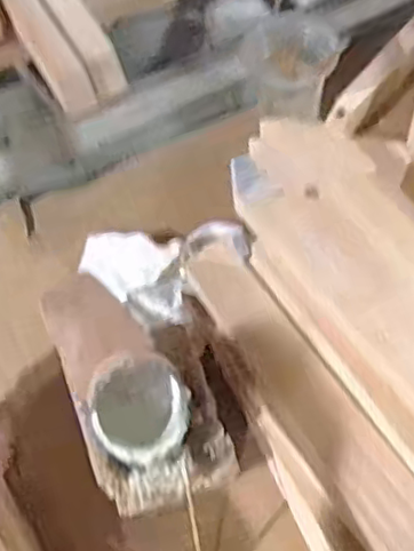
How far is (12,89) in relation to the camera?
0.889m

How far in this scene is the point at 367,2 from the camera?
1.023m

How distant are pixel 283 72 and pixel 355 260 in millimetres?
377

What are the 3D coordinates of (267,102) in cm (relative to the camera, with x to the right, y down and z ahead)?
(7.4, -21.1, 88.0)

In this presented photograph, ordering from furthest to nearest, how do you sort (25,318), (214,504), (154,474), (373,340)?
(25,318) → (214,504) → (154,474) → (373,340)

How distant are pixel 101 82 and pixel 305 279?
10.37 inches

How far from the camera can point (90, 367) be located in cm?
60.5

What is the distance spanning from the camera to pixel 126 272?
859 millimetres

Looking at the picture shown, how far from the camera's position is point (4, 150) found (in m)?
0.905

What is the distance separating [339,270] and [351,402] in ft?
0.355

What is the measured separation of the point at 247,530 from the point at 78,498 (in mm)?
179

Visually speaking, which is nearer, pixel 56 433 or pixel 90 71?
pixel 90 71

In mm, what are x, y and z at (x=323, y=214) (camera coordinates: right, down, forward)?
(97, -50, 590)

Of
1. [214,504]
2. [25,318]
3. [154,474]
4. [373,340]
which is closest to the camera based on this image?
[373,340]

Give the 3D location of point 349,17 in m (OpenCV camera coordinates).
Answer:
(0.205, -0.368, 1.032)

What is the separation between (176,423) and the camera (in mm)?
597

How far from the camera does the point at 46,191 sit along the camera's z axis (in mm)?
916

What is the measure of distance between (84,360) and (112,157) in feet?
1.232

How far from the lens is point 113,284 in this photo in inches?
33.83

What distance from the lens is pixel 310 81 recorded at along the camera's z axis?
2.803 feet

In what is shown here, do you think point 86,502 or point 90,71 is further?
point 86,502

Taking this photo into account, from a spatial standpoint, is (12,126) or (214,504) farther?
(12,126)

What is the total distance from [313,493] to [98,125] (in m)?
0.522
